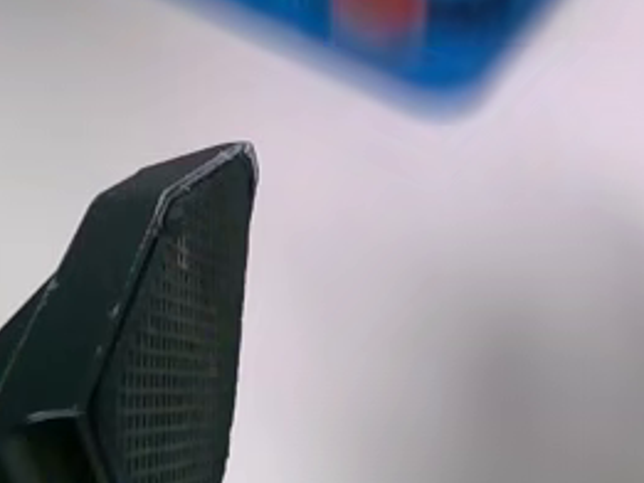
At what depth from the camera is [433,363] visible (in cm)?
19.8

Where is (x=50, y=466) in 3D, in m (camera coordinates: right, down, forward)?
(-0.017, 0.014, 0.065)

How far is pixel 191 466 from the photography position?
0.263 ft

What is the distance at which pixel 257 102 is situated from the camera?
0.256 m

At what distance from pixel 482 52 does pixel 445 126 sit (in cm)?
2.9

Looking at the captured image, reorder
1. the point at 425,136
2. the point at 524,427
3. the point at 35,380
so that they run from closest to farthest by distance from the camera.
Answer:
the point at 35,380, the point at 524,427, the point at 425,136

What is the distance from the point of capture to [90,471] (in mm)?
66

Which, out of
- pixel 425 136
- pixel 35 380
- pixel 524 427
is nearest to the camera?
pixel 35 380

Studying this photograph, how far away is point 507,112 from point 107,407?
202 mm

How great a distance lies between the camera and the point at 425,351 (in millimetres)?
201

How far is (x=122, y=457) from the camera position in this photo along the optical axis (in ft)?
0.223

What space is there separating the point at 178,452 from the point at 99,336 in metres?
0.014

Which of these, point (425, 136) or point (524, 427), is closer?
point (524, 427)

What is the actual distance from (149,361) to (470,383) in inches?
5.13

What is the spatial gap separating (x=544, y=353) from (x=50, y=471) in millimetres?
147

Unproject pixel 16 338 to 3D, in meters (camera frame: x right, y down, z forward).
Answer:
(-0.020, 0.006, 0.070)

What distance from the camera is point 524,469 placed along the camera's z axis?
18.3cm

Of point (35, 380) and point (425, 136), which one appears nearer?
point (35, 380)

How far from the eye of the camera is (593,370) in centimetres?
19.4

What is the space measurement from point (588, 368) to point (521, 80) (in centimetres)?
9.5

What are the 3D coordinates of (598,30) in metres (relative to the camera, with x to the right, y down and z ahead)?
(0.080, -0.061, 0.271)

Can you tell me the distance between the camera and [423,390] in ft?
0.636
